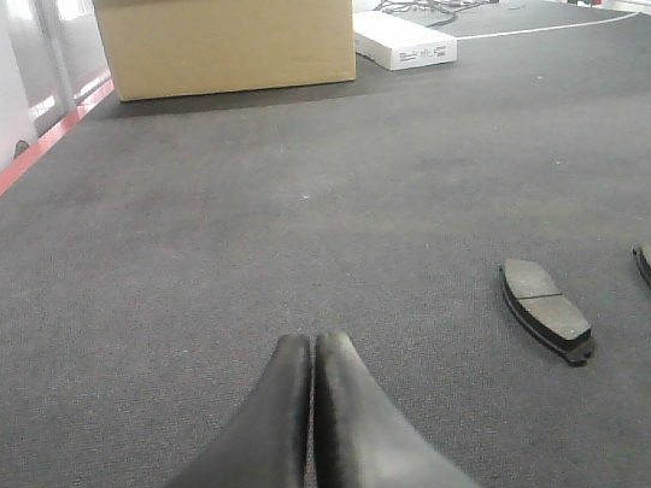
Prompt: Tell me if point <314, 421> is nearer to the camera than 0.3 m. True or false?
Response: True

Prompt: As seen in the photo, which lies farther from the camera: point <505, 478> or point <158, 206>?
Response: Point <158, 206>

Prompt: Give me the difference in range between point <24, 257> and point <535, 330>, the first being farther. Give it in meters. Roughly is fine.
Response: 0.17 m

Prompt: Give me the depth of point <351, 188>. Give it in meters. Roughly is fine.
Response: 0.64 m

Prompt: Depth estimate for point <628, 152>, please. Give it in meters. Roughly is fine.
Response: 0.66 m

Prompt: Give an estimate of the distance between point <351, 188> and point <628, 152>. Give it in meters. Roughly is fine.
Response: 0.31 m

